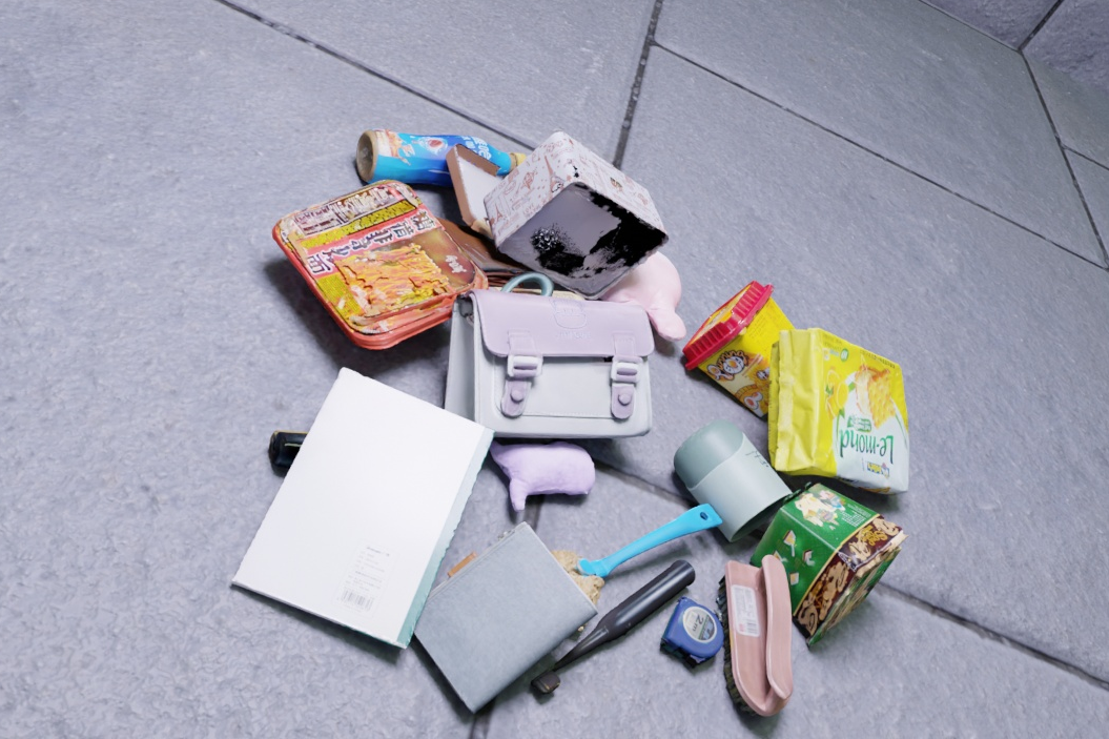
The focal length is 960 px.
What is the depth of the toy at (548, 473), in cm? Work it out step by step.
Opposite edges: (491, 458), (592, 459)
Physical size ≈ 9.8 cm
Apparent size = √((592 - 491)² + (459 - 458)²) = 101 px
Depth = focal length × physical size / apparent size = 960 × 9.8 / 101 = 93.1 cm
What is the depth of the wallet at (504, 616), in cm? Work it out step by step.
Opposite edges: (437, 666), (563, 567)
Physical size ≈ 13.3 cm
Apparent size = √((563 - 437)² + (666 - 567)²) = 160 px
Depth = focal length × physical size / apparent size = 960 × 13.3 / 160 = 79.8 cm
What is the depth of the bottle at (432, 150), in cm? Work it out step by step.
Opposite edges: (356, 150), (524, 159)
Physical size ≈ 20.8 cm
Apparent size = √((524 - 356)² + (159 - 150)²) = 168 px
Depth = focal length × physical size / apparent size = 960 × 20.8 / 168 = 118.9 cm
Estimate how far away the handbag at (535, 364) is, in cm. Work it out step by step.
Opposite edges: (447, 366), (649, 366)
Physical size ≈ 20.2 cm
Apparent size = 649 - 447 = 202 px
Depth = focal length × physical size / apparent size = 960 × 20.2 / 202 = 96.0 cm
